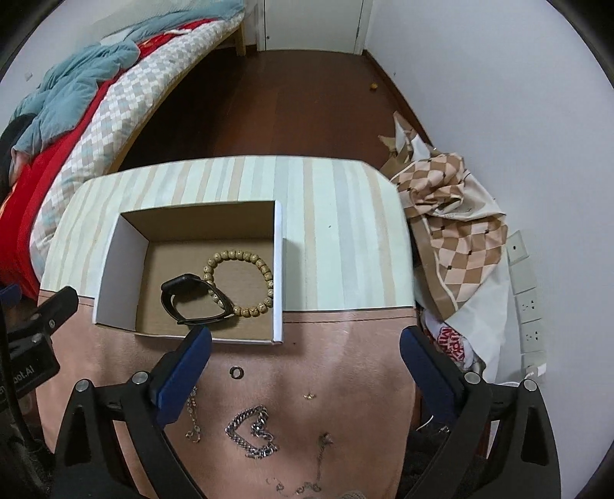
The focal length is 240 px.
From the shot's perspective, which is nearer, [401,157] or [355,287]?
[355,287]

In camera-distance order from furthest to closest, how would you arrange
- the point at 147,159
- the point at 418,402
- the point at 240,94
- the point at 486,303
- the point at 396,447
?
the point at 240,94 → the point at 147,159 → the point at 418,402 → the point at 486,303 → the point at 396,447

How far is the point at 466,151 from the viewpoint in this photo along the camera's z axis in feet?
2.220

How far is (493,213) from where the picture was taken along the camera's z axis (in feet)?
1.563

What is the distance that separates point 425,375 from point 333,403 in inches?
6.28

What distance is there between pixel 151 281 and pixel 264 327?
14.8 centimetres

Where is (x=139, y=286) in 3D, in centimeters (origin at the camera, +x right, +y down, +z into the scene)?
(-19.7, 3.1, 23.0)

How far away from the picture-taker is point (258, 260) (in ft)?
0.812

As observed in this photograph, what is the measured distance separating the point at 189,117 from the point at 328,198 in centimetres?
121.0

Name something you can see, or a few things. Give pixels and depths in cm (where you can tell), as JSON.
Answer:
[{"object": "gold stud", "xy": [309, 395], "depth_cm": 20.5}, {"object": "black wristband", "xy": [192, 301], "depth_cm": 22.9}, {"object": "pink mat", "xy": [337, 346], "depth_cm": 22.6}, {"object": "thin chain", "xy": [192, 418]}, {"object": "wooden bead bracelet", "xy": [239, 280]}, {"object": "silver chain", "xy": [251, 431]}]

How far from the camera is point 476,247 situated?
0.523 metres

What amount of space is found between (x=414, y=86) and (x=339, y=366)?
1393 millimetres

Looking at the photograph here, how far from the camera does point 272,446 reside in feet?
0.588

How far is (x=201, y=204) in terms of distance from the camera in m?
0.199

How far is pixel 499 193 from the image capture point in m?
0.544

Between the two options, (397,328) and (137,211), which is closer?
(137,211)

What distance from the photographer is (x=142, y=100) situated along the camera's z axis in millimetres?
420

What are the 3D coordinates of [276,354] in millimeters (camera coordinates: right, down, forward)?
(-29, 93, 219)
